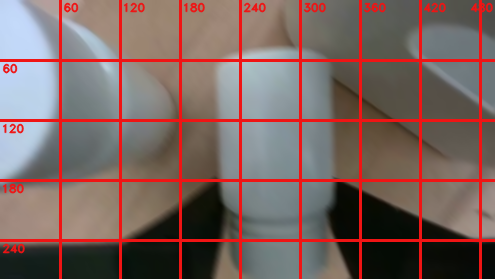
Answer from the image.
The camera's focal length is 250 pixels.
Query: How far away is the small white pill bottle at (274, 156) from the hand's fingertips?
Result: 3.7cm
